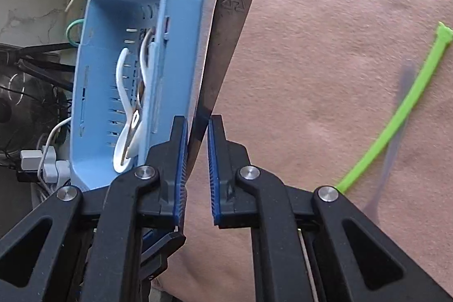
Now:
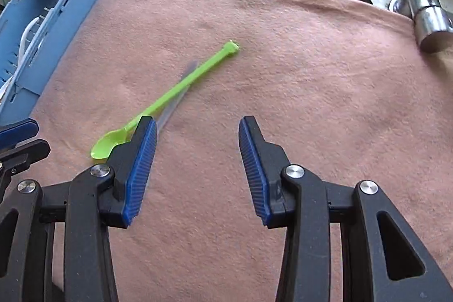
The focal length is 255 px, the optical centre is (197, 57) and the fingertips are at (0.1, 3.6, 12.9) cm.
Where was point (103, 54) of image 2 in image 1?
[261, 83]
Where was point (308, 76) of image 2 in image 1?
out of view
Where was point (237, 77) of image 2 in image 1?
out of view
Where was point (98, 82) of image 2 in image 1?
[272, 126]
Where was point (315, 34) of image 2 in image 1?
out of view
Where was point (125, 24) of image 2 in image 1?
[276, 29]
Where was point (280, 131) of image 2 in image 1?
out of view
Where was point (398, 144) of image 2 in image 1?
out of view
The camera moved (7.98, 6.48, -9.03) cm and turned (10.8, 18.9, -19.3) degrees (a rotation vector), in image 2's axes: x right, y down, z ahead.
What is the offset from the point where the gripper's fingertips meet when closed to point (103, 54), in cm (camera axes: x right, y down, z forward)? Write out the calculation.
Same point in image 1: (261, 83)
Lens distortion: small
Without the rotation = (261, 83) rotated by (-10.8, -18.9, 19.3) degrees = (157, 138)
Parallax in y = 138 − 54 = 84 px
Pixels from centre = 138 − 57 = 81 px
Depth = (focal length × move down − pixels from centre × move ahead) ÷ parallax = (255 × 6.48 − 81 × (-9.03)) ÷ 84 = (1652.4 − (-731.43)) ÷ 84 = 2383.83 ÷ 84 = 28.4 cm
Right of the camera ≈ -10.9 cm
Down from the camera ≈ -0.4 cm
From the fingertips = (right, down, depth) − fingertips = (-10.9, -0.4, 28.4) − (0.1, 3.6, 12.9) = (-11.0, -4.0, 15.5) cm
Is that point where the fingertips would close? no
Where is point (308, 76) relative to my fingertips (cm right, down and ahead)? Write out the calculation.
Same point in image 1: out of view, so can't triangulate
Depth ≈ 20.2 cm
Right of the camera ≈ 9.5 cm
Down from the camera ≈ 1.6 cm
From the fingertips = (right, down, depth) − fingertips = (9.5, 1.6, 20.2) − (0.1, 3.6, 12.9) = (9.4, -2.0, 7.3) cm
Is that point where the fingertips would close? no
